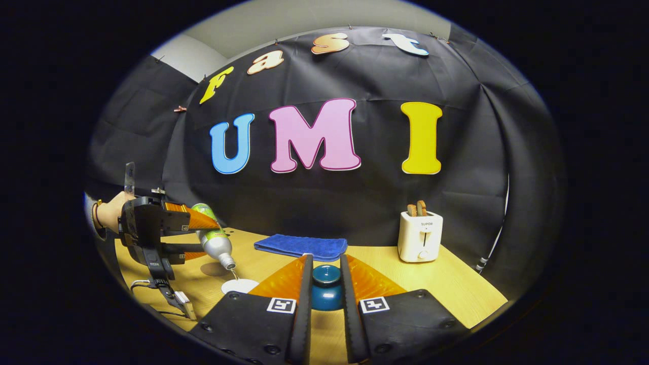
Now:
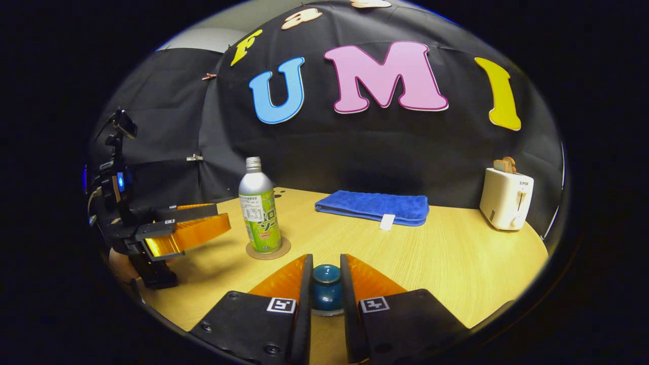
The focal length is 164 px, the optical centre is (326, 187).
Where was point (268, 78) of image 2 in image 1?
[225, 129]
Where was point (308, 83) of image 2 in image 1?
[255, 140]
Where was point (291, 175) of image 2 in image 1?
[239, 217]
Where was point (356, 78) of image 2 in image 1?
[289, 141]
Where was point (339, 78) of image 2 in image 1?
[277, 140]
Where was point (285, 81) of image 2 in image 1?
[237, 136]
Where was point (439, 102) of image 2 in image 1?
[353, 161]
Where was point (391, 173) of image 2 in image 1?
[314, 220]
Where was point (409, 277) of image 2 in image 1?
hidden
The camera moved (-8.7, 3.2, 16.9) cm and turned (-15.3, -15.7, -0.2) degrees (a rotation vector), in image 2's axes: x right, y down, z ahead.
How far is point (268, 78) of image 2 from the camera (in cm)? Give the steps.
In image 1: (225, 129)
Lens distortion: too large to triangulate
Depth ≈ 65.7 cm
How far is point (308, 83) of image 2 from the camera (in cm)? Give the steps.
In image 1: (255, 140)
Lens distortion: too large to triangulate
Depth ≈ 57.2 cm
